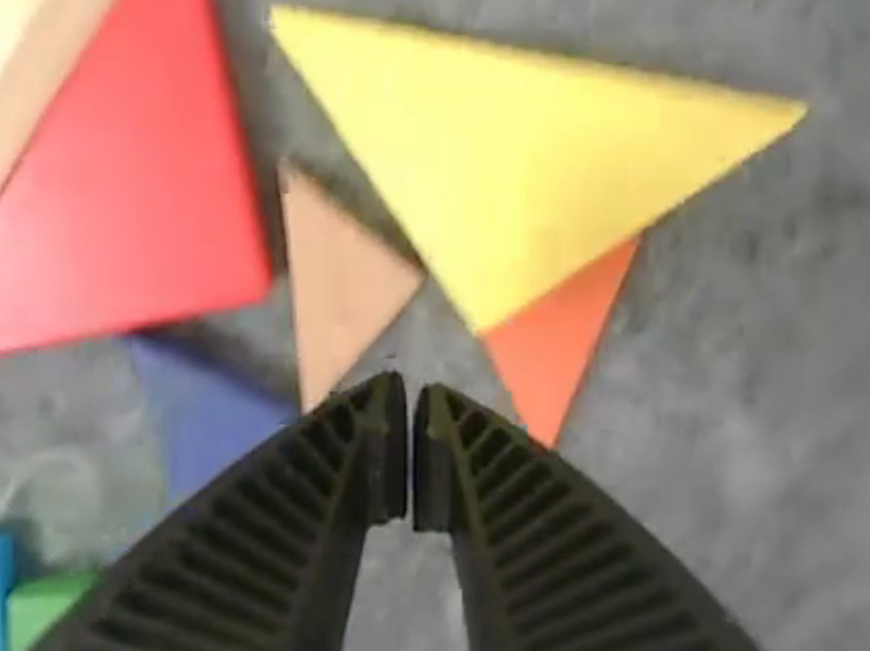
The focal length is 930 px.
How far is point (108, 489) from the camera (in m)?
0.186
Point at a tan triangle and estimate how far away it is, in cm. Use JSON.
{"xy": [341, 283], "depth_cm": 17.6}
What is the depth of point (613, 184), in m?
0.163
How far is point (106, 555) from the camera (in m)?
0.188
